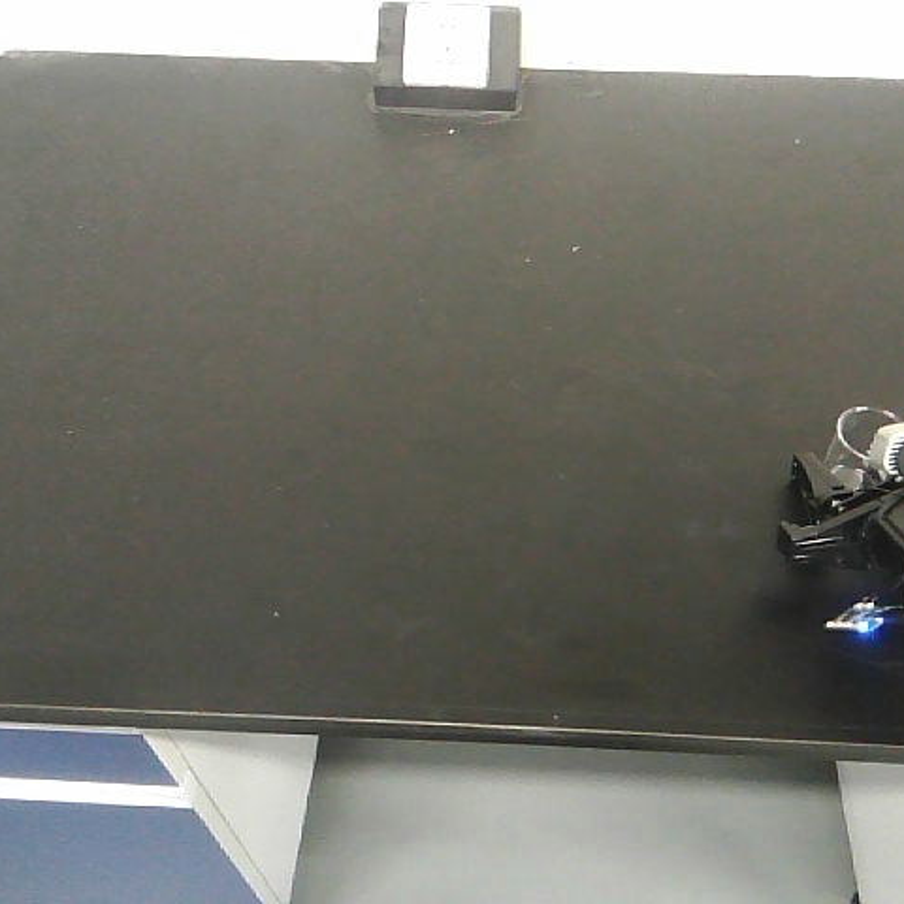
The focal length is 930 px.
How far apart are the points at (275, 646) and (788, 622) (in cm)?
31.8
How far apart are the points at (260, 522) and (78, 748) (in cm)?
22.9
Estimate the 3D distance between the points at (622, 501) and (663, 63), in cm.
59.9
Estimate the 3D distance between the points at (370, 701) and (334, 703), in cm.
2.1
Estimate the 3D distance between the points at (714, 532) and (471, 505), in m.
0.165
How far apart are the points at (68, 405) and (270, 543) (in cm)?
21.3
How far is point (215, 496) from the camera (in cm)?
63.3
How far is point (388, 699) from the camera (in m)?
0.545
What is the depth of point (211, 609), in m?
0.585
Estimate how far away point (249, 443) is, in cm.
66.8
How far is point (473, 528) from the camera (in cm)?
62.4
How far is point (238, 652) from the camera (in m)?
0.565
